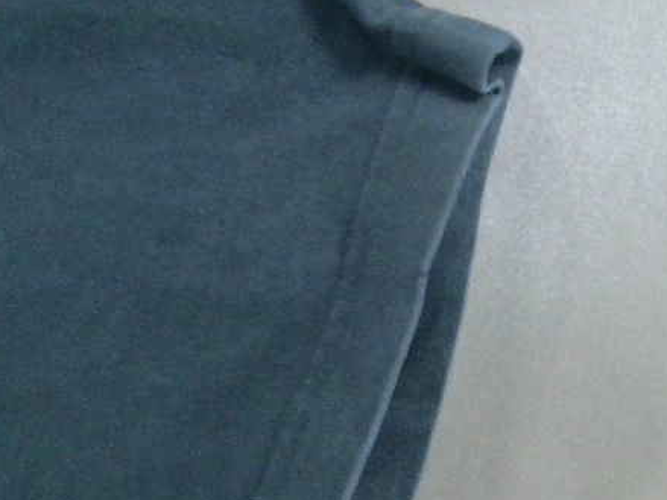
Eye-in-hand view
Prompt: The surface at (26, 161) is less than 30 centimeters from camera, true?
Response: Yes.

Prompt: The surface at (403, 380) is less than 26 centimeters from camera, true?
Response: Yes.

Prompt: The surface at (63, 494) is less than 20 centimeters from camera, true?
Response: Yes.

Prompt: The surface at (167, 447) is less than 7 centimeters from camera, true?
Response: No.

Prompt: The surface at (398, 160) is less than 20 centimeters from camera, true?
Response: Yes.

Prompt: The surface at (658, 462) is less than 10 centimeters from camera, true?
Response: No.

